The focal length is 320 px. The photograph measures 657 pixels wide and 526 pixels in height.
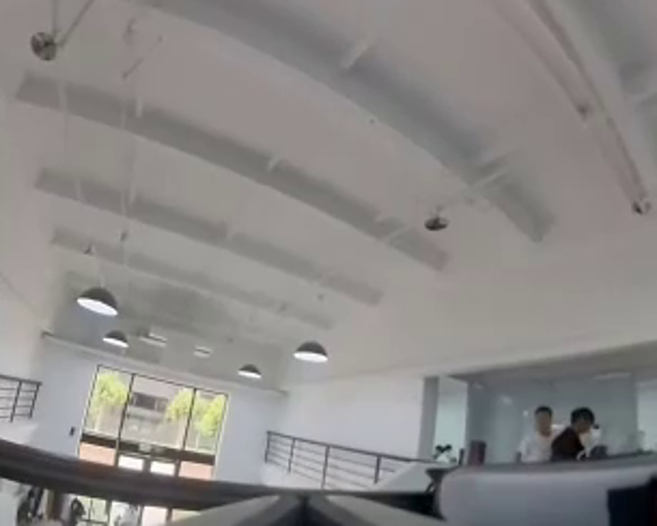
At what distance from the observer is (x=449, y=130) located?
281.4 centimetres

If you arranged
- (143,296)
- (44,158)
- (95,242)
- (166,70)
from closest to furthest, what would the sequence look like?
(166,70) < (44,158) < (95,242) < (143,296)

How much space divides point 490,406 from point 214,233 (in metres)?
5.33

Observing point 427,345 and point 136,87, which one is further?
point 427,345

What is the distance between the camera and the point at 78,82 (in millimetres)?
2491

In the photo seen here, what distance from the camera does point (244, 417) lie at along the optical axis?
5.80 m

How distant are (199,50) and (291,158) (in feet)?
4.50

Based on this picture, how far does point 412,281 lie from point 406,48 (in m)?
3.59

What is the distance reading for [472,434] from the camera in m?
4.69

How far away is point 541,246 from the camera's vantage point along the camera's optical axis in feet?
12.85

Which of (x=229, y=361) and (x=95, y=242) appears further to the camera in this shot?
(x=229, y=361)

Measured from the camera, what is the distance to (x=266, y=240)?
476.7 centimetres

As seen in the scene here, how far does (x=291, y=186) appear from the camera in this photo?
3636 mm

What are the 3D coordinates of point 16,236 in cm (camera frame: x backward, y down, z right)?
(-339.1, -60.3, -422.6)

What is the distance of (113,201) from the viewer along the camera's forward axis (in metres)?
3.90

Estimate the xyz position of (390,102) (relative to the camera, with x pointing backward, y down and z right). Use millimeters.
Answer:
(-2617, -1311, 512)

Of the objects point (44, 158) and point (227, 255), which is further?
point (227, 255)

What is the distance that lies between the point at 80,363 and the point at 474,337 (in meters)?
6.91

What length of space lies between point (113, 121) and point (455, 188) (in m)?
3.53

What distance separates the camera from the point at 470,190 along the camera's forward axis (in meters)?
3.10

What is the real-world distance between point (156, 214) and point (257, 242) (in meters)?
1.49

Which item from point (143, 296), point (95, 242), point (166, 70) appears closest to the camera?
point (166, 70)

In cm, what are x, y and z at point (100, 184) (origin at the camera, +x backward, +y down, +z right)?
(-380.0, -118.2, -298.8)
